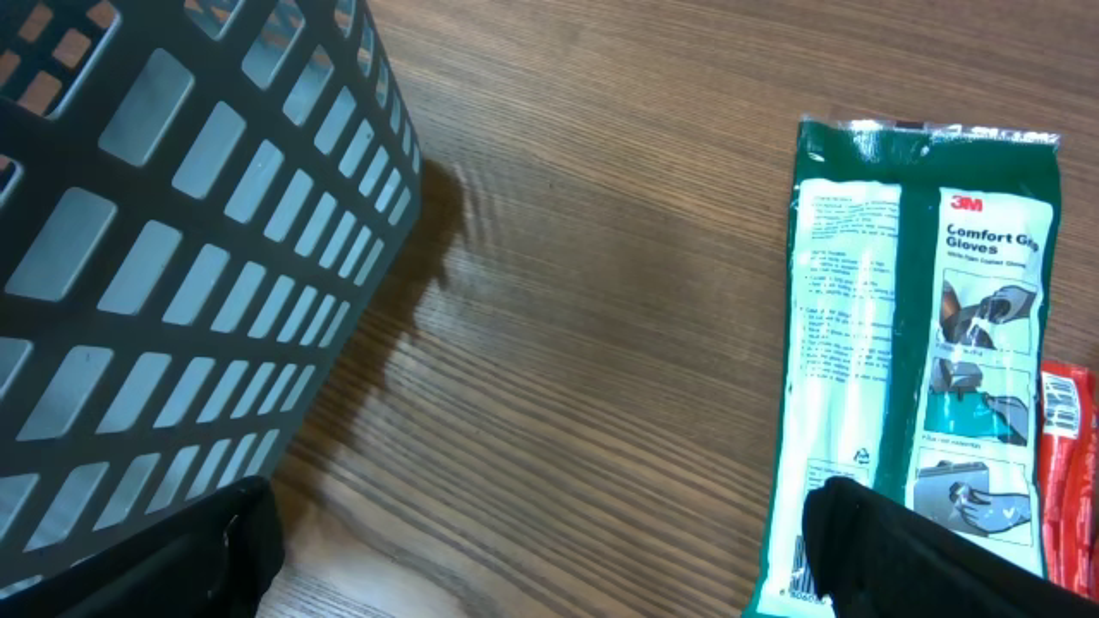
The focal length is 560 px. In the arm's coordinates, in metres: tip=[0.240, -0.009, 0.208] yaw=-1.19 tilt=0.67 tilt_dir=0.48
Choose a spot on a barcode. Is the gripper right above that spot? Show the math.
Barcode: at (1058, 388)
Going straight down, the gripper lands at: (579, 454)
Gap right in the picture ≈ 0.247 m
Gap up in the picture ≈ 0.036 m
Picture right, in the arm's axes = (cos(yaw), sin(yaw)) = (cos(-1.19), sin(-1.19)) = (0.372, -0.928)
Picture up, in the arm's axes = (-sin(yaw), cos(yaw)) = (0.928, 0.372)
Move = gap right × picture right + gap up × picture up = 0.247 × (0.372, -0.928) + 0.036 × (0.928, 0.372) = (0.125, -0.216) m
Goal = tip + move = (0.240, -0.009) + (0.125, -0.216) = (0.365, -0.225) m
Length of the move = √(0.125² + (-0.216)²) = 0.250 m
Lined up (within 0.02 m)? 0.250 ≥ 0.02, so no
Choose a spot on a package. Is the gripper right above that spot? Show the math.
Package: at (924, 203)
Going straight down, the gripper lands at: (579, 454)
Gap right in the picture ≈ 0.190 m
Gap up in the picture ≈ 0.136 m
Picture right, in the arm's axes = (cos(yaw), sin(yaw)) = (cos(-1.19), sin(-1.19)) = (0.372, -0.928)
Picture up, in the arm's axes = (-sin(yaw), cos(yaw)) = (0.928, 0.372)
Move = gap right × picture right + gap up × picture up = 0.190 × (0.372, -0.928) + 0.136 × (0.928, 0.372) = (0.197, -0.126) m
Goal = tip + move = (0.240, -0.009) + (0.197, -0.126) = (0.437, -0.135) m
Length of the move = √(0.197² + (-0.126)²) = 0.234 m
Lined up (within 0.02 m)? 0.234 ≥ 0.02, so no
